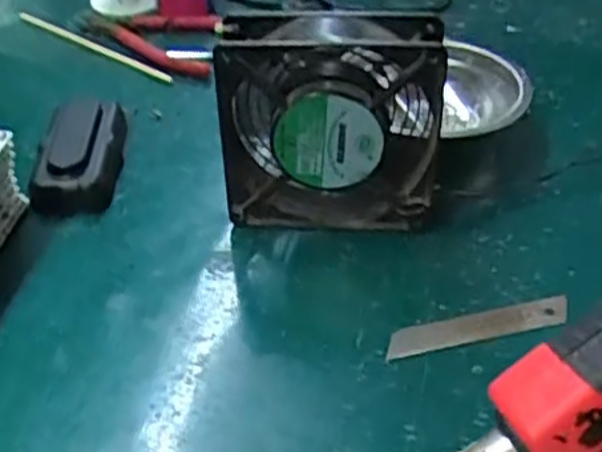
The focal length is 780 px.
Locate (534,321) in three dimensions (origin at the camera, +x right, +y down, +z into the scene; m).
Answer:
(0.119, 0.049, 0.405)

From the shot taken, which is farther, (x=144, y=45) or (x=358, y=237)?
(x=144, y=45)

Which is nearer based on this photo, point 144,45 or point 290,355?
point 290,355

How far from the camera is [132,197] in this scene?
0.496 metres

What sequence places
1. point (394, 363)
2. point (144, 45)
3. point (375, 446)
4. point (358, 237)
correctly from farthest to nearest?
point (144, 45)
point (358, 237)
point (394, 363)
point (375, 446)

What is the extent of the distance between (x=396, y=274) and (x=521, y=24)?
31.8cm

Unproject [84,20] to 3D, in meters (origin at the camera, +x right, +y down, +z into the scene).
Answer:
(-0.189, -0.179, 0.672)

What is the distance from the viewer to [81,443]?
35.3cm

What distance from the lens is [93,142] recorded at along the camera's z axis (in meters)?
0.499

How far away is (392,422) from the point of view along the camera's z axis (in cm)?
36.0

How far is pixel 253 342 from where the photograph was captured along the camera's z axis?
401 millimetres

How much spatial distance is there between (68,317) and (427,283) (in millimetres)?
194

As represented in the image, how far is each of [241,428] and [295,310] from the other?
3.11 inches

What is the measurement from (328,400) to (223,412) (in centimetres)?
5.0

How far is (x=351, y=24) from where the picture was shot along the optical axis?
0.415 metres

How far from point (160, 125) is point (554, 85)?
0.292 metres

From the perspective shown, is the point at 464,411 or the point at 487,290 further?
the point at 487,290

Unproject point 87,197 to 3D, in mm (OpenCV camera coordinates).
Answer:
(-133, -18, 477)

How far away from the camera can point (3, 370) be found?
1.253ft

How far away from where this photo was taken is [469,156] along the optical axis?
488 millimetres

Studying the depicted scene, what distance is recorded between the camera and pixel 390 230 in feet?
1.508

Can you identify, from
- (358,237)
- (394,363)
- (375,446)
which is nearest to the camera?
(375,446)

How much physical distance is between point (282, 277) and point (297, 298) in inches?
0.79
